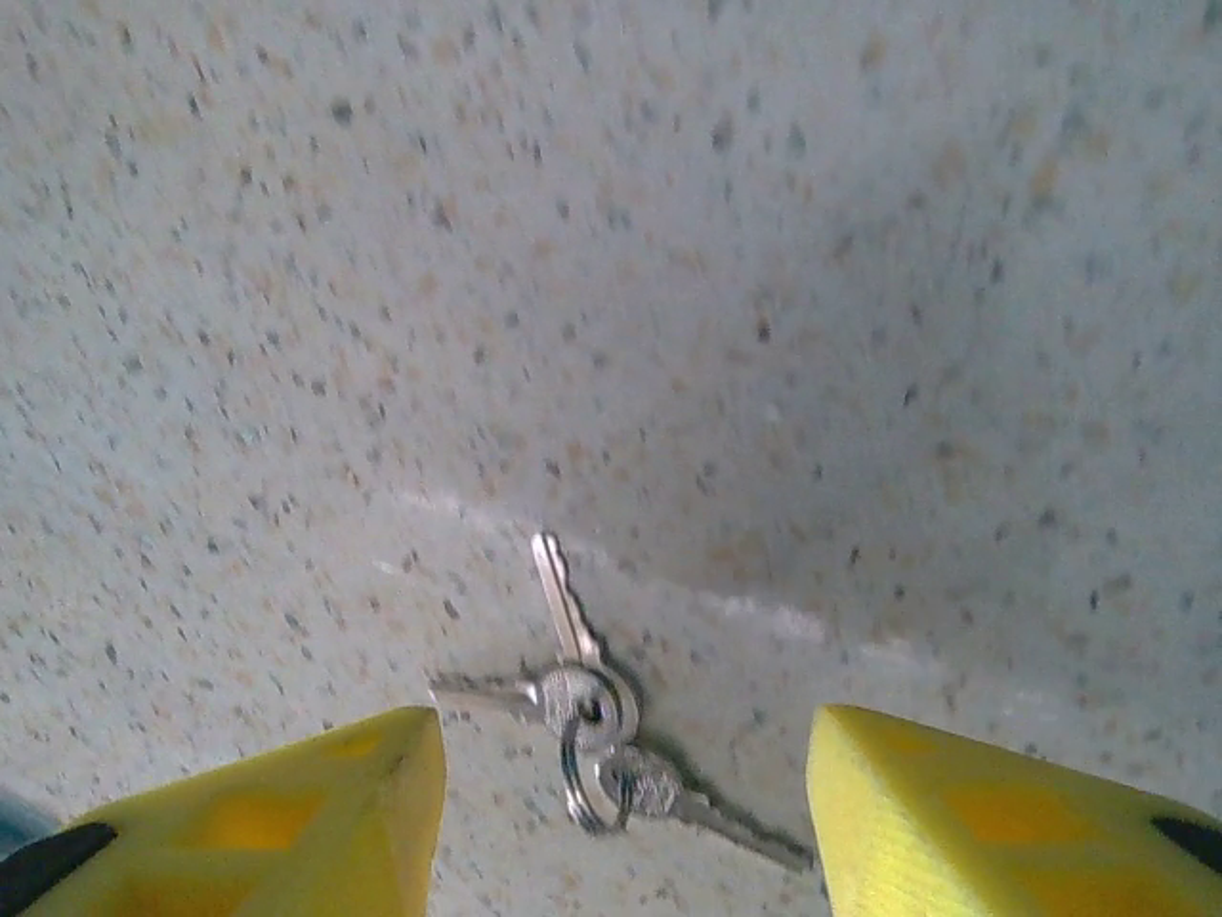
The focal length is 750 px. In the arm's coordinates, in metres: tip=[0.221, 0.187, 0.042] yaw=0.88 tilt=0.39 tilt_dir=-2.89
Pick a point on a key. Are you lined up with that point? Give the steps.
Key: pixel (659, 793)
Going straight down, the gripper lands at: (688, 629)
Gap right in the image ~ -0.005 m
Gap up in the image ~ -0.034 m
Image right, in the arm's axes = (cos(yaw), sin(yaw)) = (cos(0.88), sin(0.88)) = (0.637, 0.771)
Image up, in the arm's axes = (-sin(yaw), cos(yaw)) = (-0.771, 0.637)
Move = gap right * image right + gap up * image up = -0.005 * (0.637, 0.771) + (-0.034) * (-0.771, 0.637) = (0.023, -0.026) m
Target = tip + move = (0.221, 0.187) + (0.023, -0.026) = (0.244, 0.161) m
Distance to move = sqrt(0.023**2 + (-0.026)**2) = 0.035 m
Lined up (within 0.02 m)? 0.035 >= 0.02, so no
